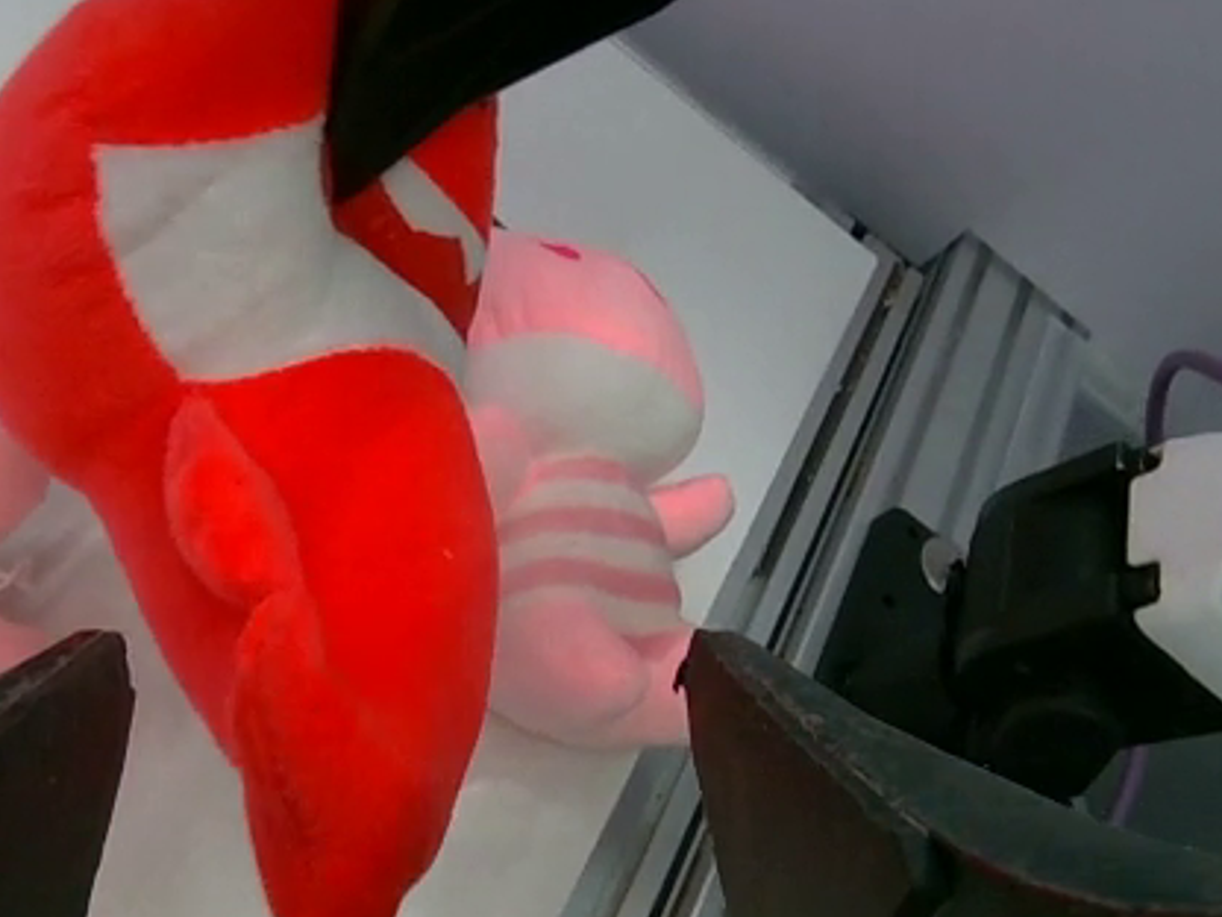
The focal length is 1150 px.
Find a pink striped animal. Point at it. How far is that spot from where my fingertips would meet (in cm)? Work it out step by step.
Where the fingertips would meet: pixel (406, 650), depth ≈ 14.9 cm
Pink striped animal: pixel (583, 389), depth ≈ 36.1 cm
Forward = object depth - fingertip depth = 36.1 - 14.9 = 21.2 cm
Right of the fingertips ≈ 4.7 cm
Down from the fingertips ≈ -5.9 cm
Total distance = sqrt(forward^2 + right^2 + down^2) = sqrt(21.2^2 + 4.7^2 + (-5.9)^2) = 22.5 cm
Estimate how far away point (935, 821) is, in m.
0.082
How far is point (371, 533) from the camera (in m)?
0.192
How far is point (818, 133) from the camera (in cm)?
60.6
